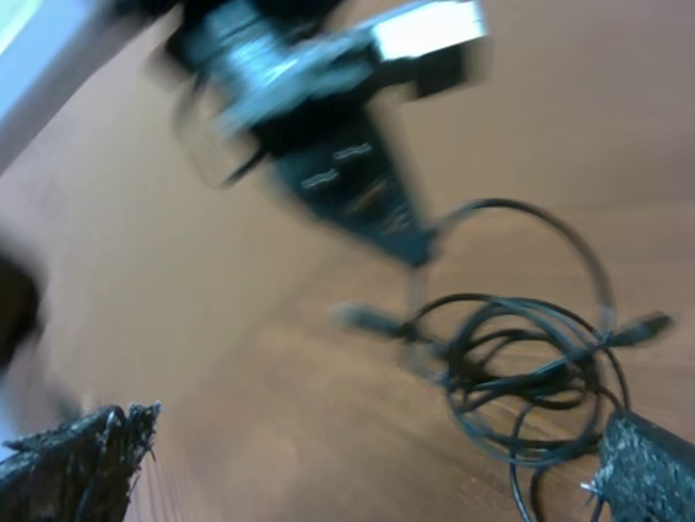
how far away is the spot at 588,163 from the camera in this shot 655 mm.
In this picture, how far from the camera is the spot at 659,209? 595 mm.
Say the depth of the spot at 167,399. 982 mm.
